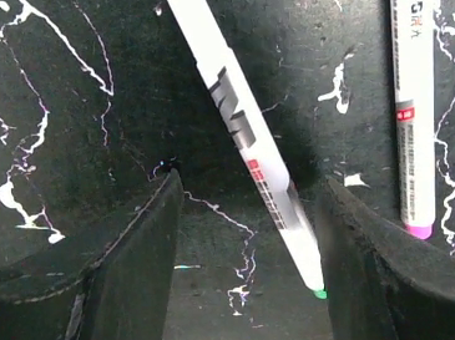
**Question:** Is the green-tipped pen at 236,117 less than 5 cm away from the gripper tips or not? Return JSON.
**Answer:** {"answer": true}

